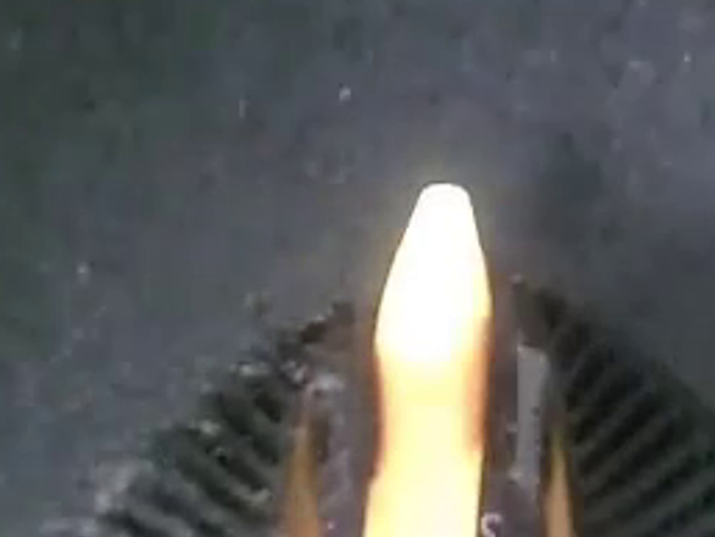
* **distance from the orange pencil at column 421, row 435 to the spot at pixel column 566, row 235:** 2.6cm
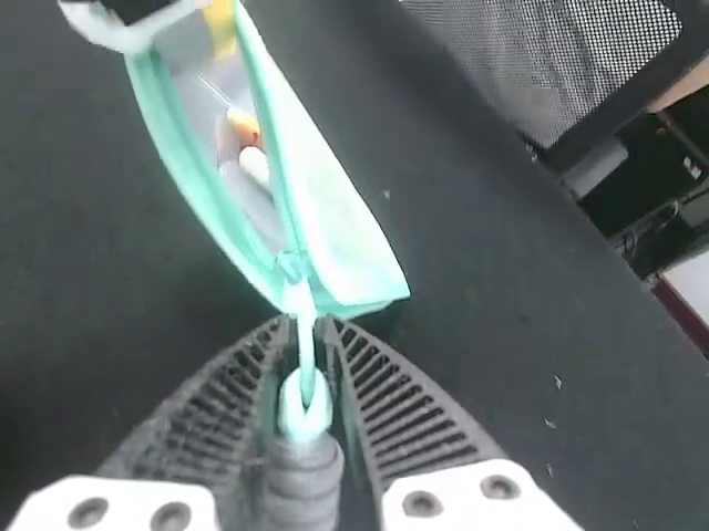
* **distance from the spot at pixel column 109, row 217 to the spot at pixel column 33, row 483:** 13.9cm
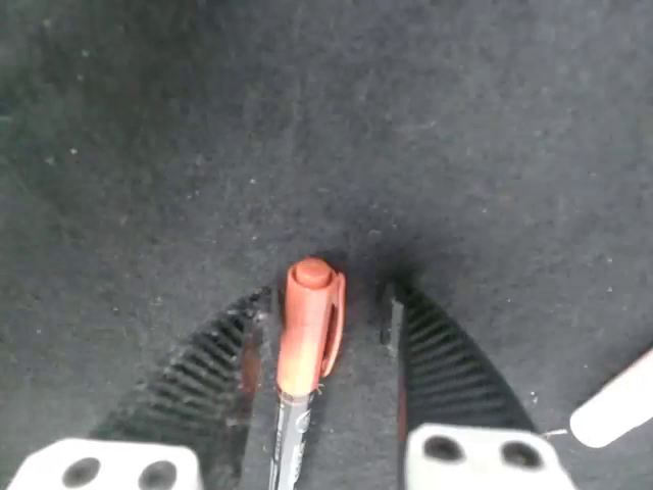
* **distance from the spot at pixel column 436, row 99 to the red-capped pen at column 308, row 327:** 6.2cm
